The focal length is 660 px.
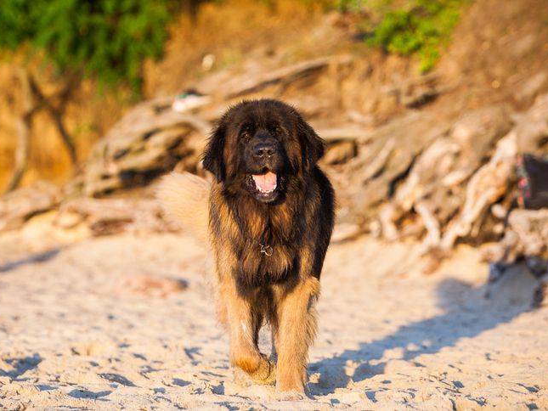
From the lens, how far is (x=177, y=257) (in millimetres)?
11350

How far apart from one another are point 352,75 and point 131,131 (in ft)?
15.2

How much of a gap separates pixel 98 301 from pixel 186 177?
349 cm

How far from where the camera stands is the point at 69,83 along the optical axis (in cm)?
1853

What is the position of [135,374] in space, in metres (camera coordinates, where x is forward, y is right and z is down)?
(4.84, -1.02, 1.24)

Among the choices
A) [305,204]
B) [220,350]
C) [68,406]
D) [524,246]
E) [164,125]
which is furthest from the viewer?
[164,125]

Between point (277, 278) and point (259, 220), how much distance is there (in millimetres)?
402

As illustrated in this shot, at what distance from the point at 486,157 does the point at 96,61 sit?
11.3 metres

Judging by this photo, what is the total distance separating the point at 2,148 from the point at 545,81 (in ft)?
50.7

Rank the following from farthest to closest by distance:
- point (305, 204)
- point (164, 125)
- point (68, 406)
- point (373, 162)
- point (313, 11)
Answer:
point (313, 11) > point (164, 125) > point (373, 162) > point (305, 204) > point (68, 406)

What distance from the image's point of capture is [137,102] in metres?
17.5

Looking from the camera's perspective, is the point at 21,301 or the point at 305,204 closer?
the point at 305,204

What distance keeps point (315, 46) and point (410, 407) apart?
36.9ft

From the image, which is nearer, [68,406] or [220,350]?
[68,406]

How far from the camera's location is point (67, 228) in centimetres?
1309

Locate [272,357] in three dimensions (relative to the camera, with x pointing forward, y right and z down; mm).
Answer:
(4906, -13, 1135)

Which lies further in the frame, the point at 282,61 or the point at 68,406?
the point at 282,61

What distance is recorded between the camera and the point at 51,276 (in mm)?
10213

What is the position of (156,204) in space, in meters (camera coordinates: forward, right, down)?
(12.47, -2.22, -0.02)

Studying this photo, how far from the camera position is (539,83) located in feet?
33.4

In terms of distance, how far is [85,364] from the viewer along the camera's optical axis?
200 inches

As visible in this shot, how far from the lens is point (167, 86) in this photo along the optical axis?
54.4 feet

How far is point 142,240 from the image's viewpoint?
12278 millimetres
